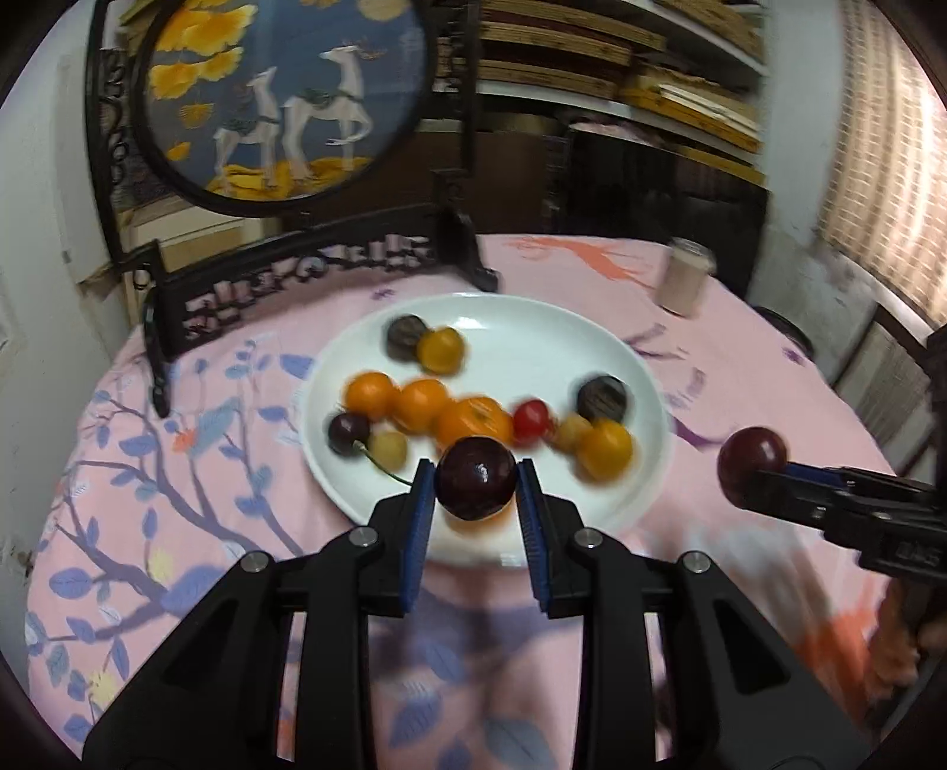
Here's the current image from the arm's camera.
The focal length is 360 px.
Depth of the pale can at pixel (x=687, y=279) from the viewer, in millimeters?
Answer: about 382 millimeters
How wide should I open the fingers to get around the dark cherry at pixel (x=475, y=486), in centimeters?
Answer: about 2.6 centimeters
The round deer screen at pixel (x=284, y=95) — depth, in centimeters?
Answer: about 21.8 centimeters
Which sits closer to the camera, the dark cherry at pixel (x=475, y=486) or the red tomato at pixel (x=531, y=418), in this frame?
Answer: the dark cherry
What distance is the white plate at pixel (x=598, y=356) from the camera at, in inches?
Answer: about 11.8 inches
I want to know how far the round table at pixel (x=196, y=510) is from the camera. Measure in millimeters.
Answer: about 180 millimeters
